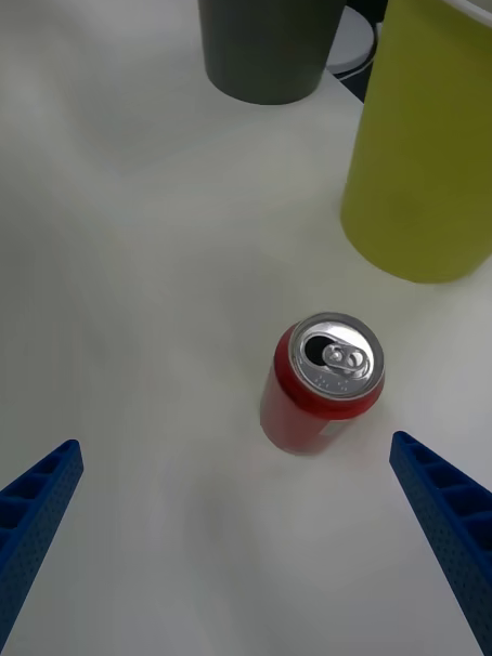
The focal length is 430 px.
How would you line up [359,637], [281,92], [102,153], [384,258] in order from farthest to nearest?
[281,92], [102,153], [384,258], [359,637]

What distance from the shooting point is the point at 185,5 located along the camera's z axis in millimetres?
639

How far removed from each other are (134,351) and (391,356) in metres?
0.223

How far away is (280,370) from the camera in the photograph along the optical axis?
23.8 cm

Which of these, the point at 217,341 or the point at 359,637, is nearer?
the point at 359,637

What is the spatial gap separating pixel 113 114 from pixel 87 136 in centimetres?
5.2

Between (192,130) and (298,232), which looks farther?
(192,130)

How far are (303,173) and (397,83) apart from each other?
0.639 feet

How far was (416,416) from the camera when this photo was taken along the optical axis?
1.157ft

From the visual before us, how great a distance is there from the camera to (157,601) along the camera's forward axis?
0.273 meters

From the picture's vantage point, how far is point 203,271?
1.333 feet

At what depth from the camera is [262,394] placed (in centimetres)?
32.6

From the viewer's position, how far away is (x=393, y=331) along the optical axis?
15.34 inches

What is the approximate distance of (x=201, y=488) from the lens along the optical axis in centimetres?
31.2

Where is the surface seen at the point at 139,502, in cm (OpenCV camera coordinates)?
(-7.6, 12.5, 30.1)

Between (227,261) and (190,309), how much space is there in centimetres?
6.4

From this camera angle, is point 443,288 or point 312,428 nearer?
point 312,428

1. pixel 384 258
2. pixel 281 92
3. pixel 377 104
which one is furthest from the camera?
pixel 281 92

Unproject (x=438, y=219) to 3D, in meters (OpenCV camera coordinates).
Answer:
(0.152, -0.086, 0.337)

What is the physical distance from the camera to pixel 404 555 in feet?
0.990

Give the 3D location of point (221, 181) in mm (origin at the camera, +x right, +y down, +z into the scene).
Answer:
(-27, -161, 466)

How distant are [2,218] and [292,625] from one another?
0.425 meters

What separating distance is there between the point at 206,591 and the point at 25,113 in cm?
53.0
